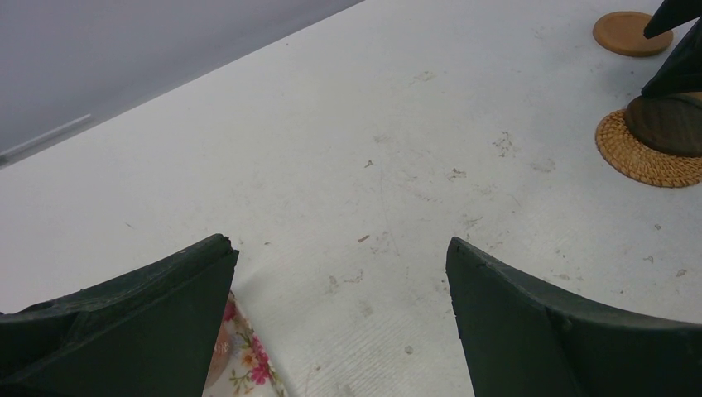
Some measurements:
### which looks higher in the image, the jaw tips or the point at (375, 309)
The jaw tips.

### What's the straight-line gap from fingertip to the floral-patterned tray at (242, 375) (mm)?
211mm.

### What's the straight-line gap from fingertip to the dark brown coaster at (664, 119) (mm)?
423mm.

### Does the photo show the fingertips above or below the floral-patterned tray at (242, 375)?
Above.

